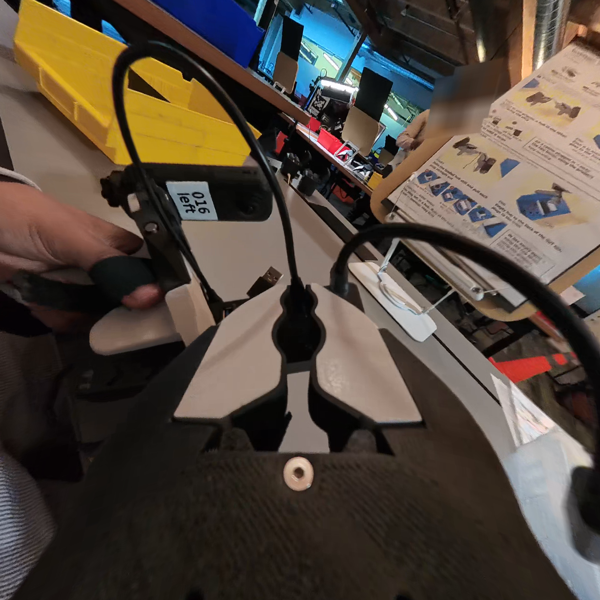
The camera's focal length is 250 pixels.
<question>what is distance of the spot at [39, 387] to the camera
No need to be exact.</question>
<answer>The camera is 24 cm from the spot at [39, 387].</answer>
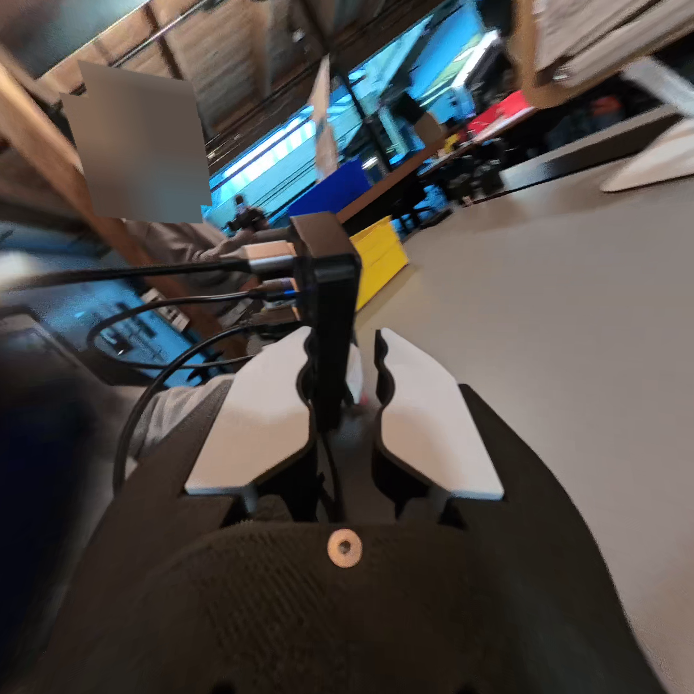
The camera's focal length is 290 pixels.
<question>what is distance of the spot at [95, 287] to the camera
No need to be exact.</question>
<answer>The camera is 475 cm from the spot at [95, 287].</answer>
